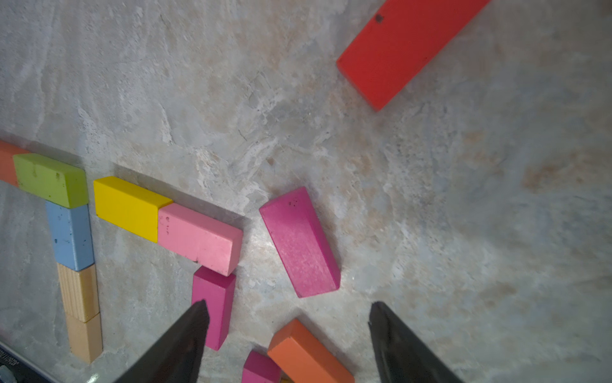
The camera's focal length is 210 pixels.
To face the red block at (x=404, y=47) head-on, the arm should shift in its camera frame up.
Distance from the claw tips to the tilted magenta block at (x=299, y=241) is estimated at 4.0 cm.
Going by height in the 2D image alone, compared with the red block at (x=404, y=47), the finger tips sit lower.
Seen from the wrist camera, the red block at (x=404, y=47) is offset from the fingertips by 4.8 cm to the right.
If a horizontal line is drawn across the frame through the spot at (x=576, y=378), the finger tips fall above it.
